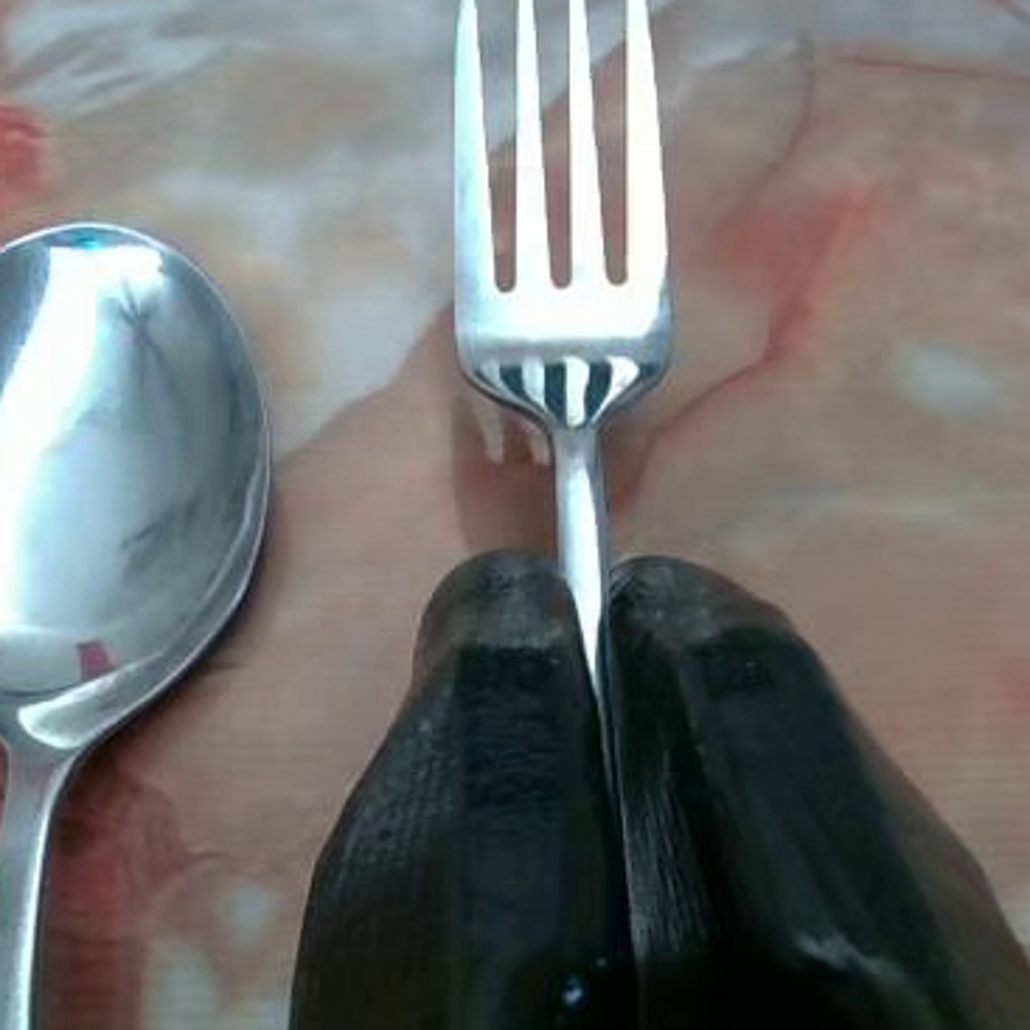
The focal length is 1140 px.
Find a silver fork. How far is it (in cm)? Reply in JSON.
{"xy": [568, 352], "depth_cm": 13.7}
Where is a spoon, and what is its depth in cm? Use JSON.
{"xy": [77, 456], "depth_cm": 11.3}
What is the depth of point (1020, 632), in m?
0.115
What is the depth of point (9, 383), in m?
0.116
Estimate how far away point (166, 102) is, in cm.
17.8
